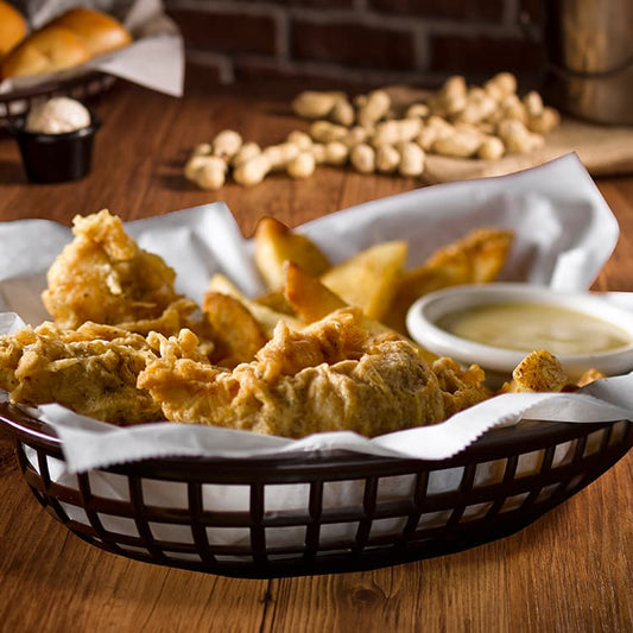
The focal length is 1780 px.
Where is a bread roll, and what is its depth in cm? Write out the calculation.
Pixel: (94, 30)
Edges: (59, 16), (128, 43)
Size in the image = √((128 - 59)² + (43 - 16)²) = 74 px
Actual size ≈ 6.1 cm
Distance from the camera = focal length × actual size / size in the image = 1780 × 6.1 / 74 = 146.7 cm
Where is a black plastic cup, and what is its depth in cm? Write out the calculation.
Pixel: (57, 152)
Edges: (21, 156), (92, 150)
Size in the image = √((92 - 21)² + (156 - 150)²) = 71 px
Actual size ≈ 5.3 cm
Distance from the camera = focal length × actual size / size in the image = 1780 × 5.3 / 71 = 132.9 cm
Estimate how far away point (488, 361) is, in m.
1.01
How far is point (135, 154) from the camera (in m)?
1.43
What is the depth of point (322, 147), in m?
1.40
